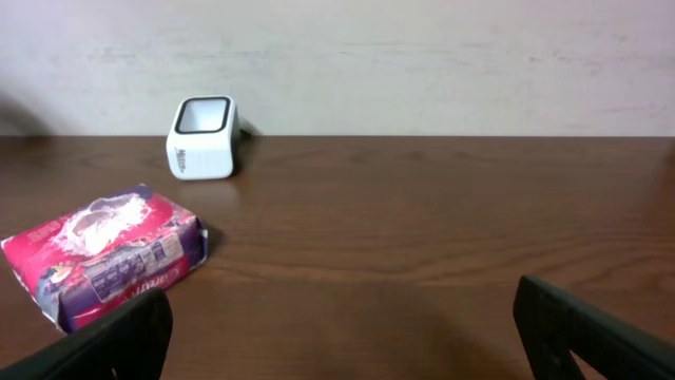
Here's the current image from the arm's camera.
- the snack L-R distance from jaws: left 175 millimeters
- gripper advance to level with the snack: 161 millimeters
